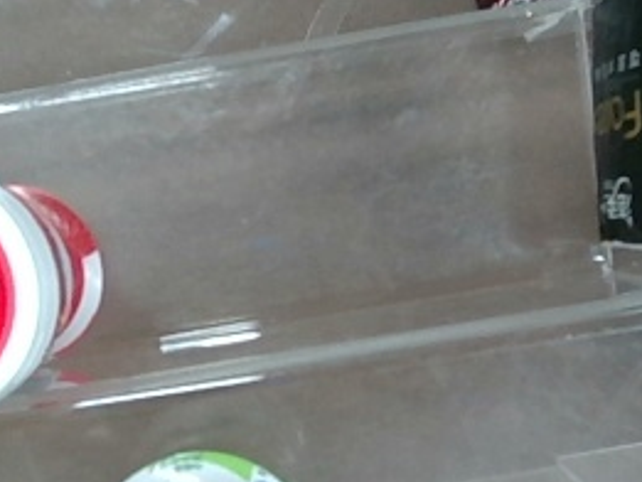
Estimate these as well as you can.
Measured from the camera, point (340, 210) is 288 mm away.
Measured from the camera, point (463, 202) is 289 mm away.
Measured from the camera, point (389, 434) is 217 mm away.
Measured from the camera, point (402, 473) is 216 mm away.
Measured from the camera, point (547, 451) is 218 mm away.
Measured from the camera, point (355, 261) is 289 mm away.
